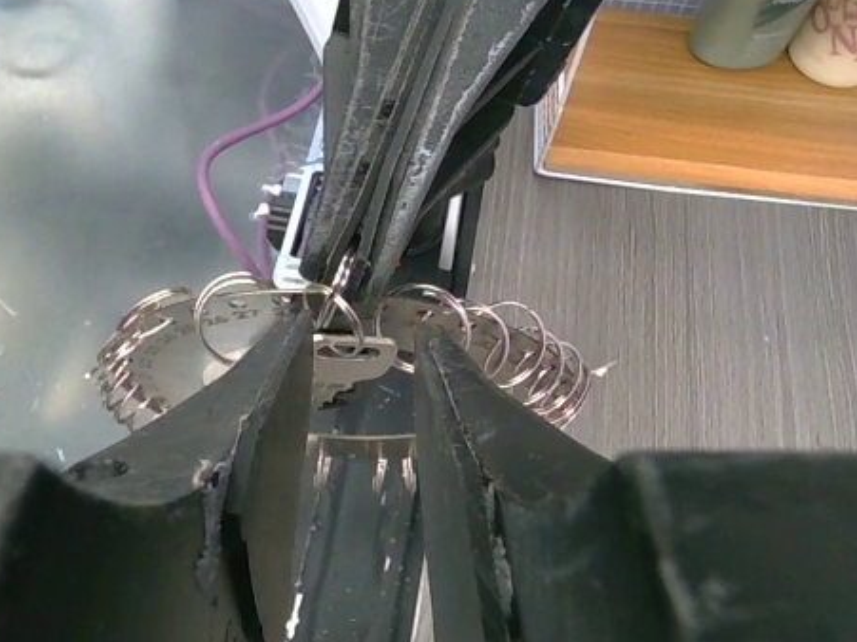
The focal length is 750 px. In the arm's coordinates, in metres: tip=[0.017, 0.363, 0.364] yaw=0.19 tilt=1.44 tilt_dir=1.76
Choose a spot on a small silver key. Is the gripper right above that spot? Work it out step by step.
Small silver key: at (342, 363)
Spot straight below the gripper: (355, 586)
Error right in the image: about -0.004 m
Error up in the image: about 0.003 m
Image right, in the arm's axes = (cos(yaw), sin(yaw)) = (cos(0.19), sin(0.19)) = (0.982, 0.189)
Image up, in the arm's axes = (-sin(yaw), cos(yaw)) = (-0.189, 0.982)
Move = error right * image right + error up * image up = -0.004 * (0.982, 0.189) + 0.003 * (-0.189, 0.982) = (-0.004, 0.002) m
Goal = tip + move = (0.017, 0.363) + (-0.004, 0.002) = (0.013, 0.365) m
Length of the move = sqrt((-0.004)^2 + 0.002^2) = 0.004 m
Lined up (within 0.02 m)? 0.004 < 0.02, so yes
